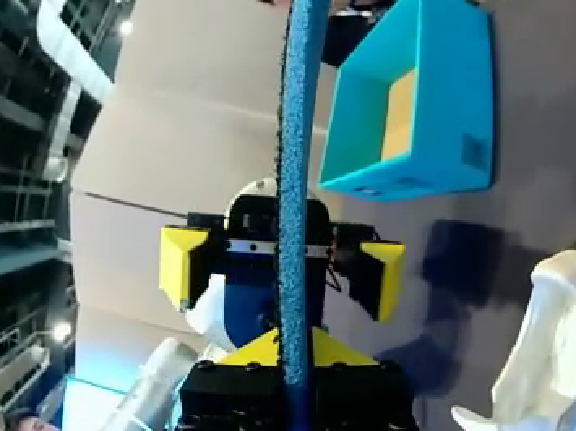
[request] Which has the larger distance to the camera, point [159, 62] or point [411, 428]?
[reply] point [159, 62]
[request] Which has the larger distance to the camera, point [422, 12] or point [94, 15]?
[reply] point [94, 15]
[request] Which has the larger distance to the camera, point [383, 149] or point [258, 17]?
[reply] point [258, 17]
